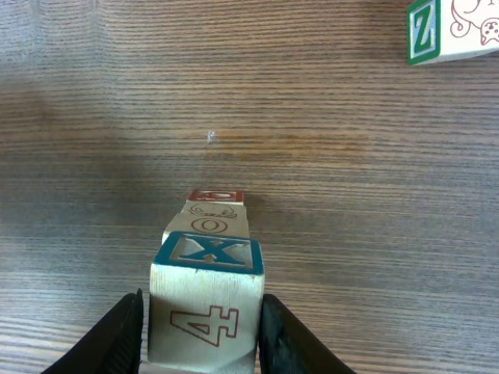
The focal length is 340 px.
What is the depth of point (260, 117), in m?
0.193
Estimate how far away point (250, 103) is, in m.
0.193
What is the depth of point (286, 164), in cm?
19.7
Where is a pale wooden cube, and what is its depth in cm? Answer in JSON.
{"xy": [207, 268], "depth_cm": 8.7}
